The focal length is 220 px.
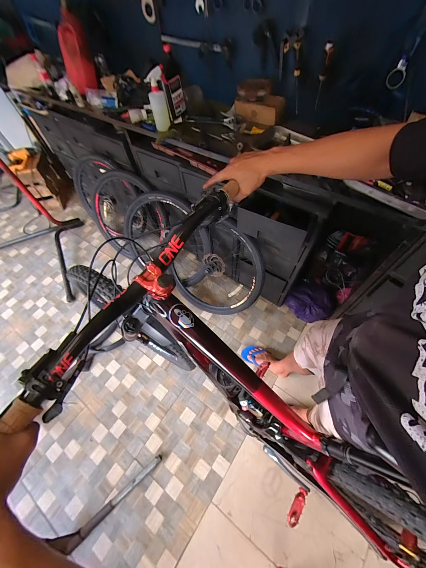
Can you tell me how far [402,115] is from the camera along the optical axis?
0.813 meters

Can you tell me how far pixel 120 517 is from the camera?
100.8 centimetres

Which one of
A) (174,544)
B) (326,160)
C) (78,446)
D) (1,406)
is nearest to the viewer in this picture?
(326,160)

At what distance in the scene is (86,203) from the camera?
186.9 cm

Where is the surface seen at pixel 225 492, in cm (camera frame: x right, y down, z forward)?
(5.6, 96.5, 104.0)

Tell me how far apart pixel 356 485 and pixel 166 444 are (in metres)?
0.887

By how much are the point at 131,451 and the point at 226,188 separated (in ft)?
4.335

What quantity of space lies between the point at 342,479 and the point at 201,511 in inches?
29.97

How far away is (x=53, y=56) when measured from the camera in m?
1.596

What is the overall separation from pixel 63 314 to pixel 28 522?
1.053 m

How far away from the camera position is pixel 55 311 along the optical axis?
62.69 inches

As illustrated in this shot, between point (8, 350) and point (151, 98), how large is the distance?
170.4cm

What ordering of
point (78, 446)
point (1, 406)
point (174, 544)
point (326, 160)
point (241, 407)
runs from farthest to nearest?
1. point (1, 406)
2. point (78, 446)
3. point (174, 544)
4. point (241, 407)
5. point (326, 160)

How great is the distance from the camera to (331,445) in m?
0.495

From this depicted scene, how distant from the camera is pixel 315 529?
96.7cm

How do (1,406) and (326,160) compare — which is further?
(1,406)

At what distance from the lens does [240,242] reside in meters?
1.172

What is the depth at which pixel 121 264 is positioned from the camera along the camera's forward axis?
175.2cm

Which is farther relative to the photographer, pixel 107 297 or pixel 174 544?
pixel 174 544

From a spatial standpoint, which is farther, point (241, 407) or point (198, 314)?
point (198, 314)

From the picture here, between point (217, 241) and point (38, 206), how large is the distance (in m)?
1.451

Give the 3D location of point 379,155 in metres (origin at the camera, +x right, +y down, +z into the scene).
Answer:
(0.278, -0.215, 0.374)

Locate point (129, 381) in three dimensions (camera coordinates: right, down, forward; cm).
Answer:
(-48.8, 57.2, 131.1)
